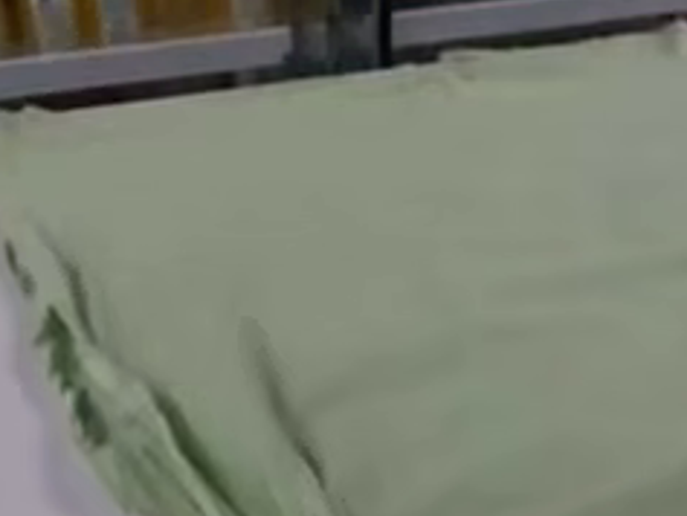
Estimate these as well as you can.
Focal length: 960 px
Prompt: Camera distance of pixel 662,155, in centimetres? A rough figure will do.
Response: 50

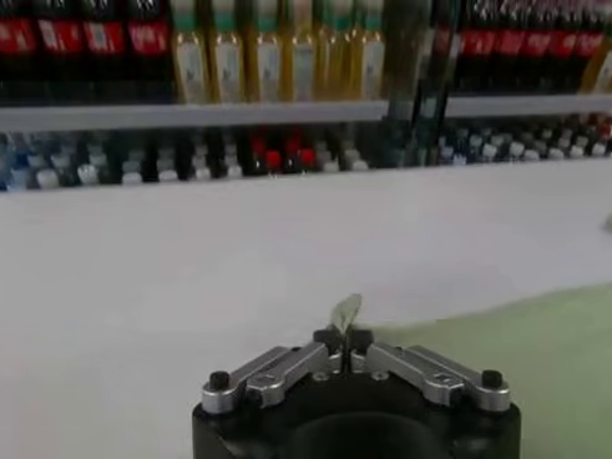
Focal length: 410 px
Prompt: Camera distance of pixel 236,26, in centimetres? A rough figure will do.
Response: 77

